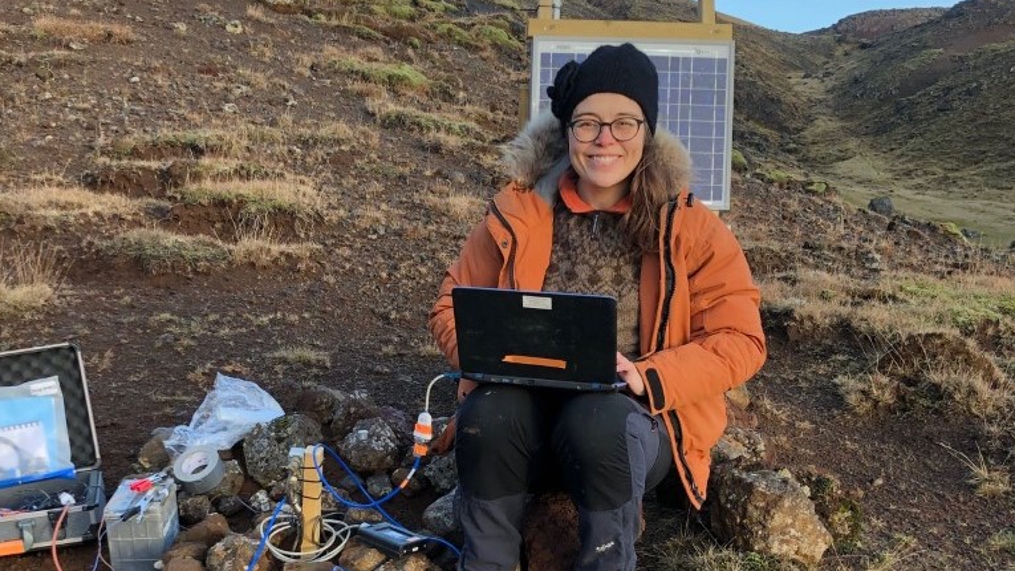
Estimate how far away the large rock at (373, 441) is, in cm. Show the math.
Edges: (338, 445), (409, 445)
Physical span ≈ 28.0 cm
Span in pixels = 409 - 338 = 71 px
Focal length ≈ 930 px
Depth = focal length * physical span / span in pixels = 930 * 28.0 / 71 = 366.8 cm
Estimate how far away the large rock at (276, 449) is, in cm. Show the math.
Edges: (306, 415), (247, 477)
Physical span ≈ 33.1 cm
Span in pixels = sqrt((306 - 247)^2 + (477 - 415)^2) = 86 px
Depth = focal length * physical span / span in pixels = 930 * 33.1 / 86 = 357.9 cm
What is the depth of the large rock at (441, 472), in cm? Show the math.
Edges: (439, 454), (439, 494)
Physical span ≈ 15.4 cm
Span in pixels = 494 - 454 = 40 px
Depth = focal length * physical span / span in pixels = 930 * 15.4 / 40 = 358.1 cm
